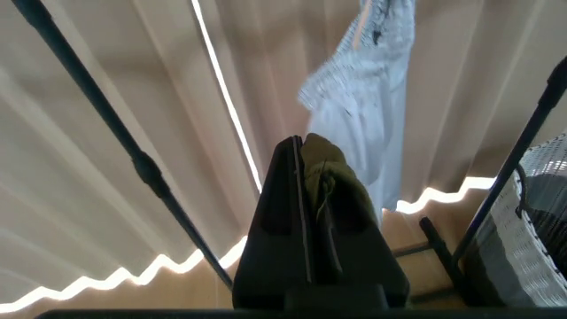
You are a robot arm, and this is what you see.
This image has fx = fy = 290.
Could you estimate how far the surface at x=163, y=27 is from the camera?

19.5in.

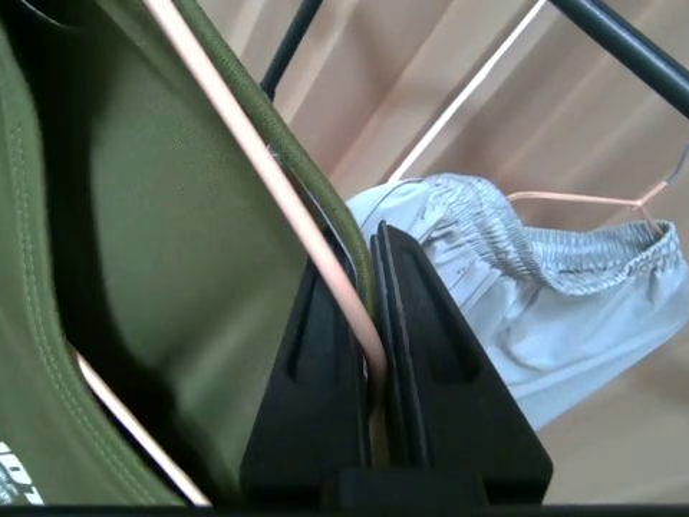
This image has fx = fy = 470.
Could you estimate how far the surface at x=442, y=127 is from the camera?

24.5in.

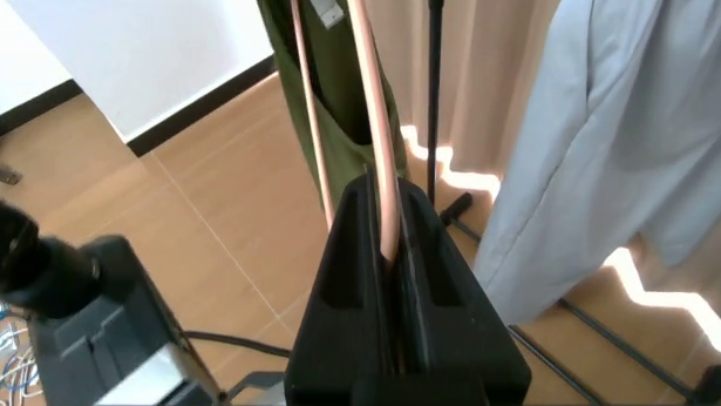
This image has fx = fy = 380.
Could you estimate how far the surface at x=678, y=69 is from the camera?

15.2in.

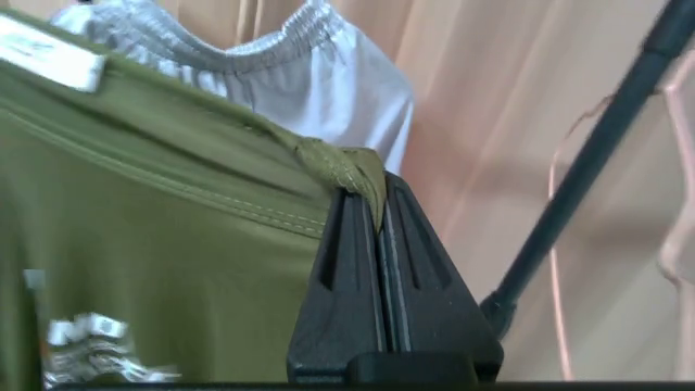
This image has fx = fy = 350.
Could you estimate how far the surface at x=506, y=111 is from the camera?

16.9in.

